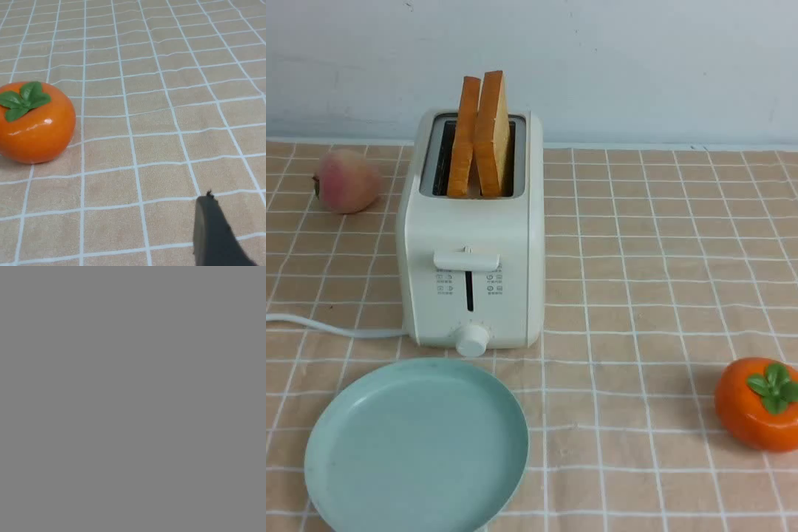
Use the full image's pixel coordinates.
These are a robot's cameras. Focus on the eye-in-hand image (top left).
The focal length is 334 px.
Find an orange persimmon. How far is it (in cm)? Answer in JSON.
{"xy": [28, 123], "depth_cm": 28.0}
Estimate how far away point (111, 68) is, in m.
0.429
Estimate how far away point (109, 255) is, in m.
0.241
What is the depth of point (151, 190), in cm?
27.9
